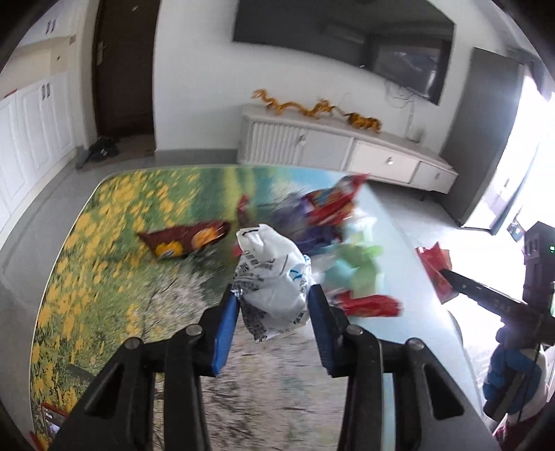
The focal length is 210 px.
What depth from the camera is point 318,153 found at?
1141 millimetres

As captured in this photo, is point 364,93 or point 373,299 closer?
point 373,299

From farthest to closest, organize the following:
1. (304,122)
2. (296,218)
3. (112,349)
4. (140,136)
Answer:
(140,136)
(304,122)
(296,218)
(112,349)

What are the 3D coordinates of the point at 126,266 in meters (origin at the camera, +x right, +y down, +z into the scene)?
(-0.185, 0.041, 0.218)

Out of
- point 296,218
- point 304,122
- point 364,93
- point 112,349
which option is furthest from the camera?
point 364,93

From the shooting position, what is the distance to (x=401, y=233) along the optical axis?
34.5 cm

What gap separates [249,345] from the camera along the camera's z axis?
0.604 ft

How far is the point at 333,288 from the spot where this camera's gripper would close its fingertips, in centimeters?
13.9

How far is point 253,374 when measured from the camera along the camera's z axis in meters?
0.16

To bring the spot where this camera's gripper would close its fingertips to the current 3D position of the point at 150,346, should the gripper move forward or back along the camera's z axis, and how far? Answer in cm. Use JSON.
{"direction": "back", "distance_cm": 6.5}

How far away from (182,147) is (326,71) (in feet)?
3.51

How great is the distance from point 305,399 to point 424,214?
5.599 ft

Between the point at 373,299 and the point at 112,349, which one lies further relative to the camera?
the point at 373,299

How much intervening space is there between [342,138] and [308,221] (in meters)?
1.06

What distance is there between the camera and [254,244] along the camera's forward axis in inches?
4.93

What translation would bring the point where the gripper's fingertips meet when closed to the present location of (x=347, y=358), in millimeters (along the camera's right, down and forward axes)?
(27, 12, -65)

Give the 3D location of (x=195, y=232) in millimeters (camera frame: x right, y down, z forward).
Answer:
(-85, -1, 220)

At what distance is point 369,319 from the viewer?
0.22 meters

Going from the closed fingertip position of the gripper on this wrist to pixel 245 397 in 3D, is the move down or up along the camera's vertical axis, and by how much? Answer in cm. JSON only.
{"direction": "down", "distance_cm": 10.9}

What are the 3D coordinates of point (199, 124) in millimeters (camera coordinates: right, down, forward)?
(-484, -706, 1189)

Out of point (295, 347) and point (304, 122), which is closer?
point (295, 347)

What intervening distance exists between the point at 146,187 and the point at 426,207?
6.175ft

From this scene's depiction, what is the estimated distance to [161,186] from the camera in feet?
1.12

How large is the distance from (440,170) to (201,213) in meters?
1.81

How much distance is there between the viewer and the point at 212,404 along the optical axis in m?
0.14

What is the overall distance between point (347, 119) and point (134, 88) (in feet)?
6.07

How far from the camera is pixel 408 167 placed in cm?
125.8
